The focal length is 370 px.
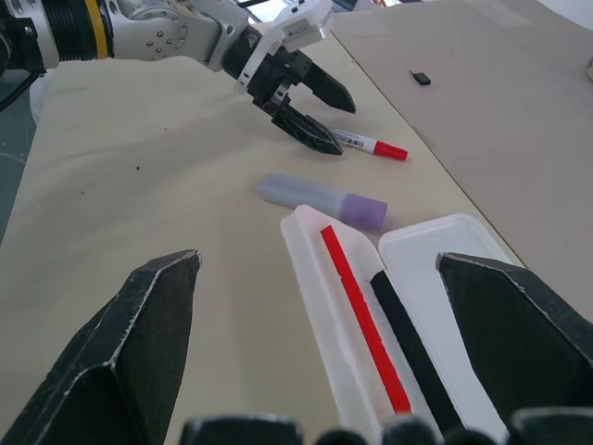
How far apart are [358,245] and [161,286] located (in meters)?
0.222

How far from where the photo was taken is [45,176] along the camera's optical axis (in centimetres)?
34.0

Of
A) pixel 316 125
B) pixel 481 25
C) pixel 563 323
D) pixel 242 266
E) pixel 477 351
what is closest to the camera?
pixel 563 323

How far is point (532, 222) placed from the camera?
0.307 metres

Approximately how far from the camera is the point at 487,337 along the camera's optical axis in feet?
0.260

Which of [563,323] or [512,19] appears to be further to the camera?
[512,19]

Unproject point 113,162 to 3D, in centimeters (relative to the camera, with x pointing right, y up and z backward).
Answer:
(-17.4, 5.9, -35.3)

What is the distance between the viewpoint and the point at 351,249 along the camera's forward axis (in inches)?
10.91

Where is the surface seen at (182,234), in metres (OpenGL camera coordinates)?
(-0.089, -0.009, -0.297)

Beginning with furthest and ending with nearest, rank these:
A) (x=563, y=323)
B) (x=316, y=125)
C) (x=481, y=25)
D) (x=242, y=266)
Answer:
(x=481, y=25)
(x=316, y=125)
(x=242, y=266)
(x=563, y=323)

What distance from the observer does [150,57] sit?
0.317m

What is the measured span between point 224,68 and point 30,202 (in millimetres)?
214

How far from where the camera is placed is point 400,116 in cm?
41.5

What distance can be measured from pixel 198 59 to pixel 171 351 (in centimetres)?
32.9

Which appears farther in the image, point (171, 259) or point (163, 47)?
point (163, 47)

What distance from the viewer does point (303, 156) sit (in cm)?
36.6

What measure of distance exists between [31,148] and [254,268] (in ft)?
0.905

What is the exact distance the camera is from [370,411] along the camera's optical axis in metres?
0.210

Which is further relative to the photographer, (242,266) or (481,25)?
(481,25)

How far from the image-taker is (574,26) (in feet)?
1.876

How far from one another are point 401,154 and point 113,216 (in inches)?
10.58

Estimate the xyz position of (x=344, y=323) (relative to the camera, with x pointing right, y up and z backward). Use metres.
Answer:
(0.033, -0.066, -0.242)

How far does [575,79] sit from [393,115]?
0.259m
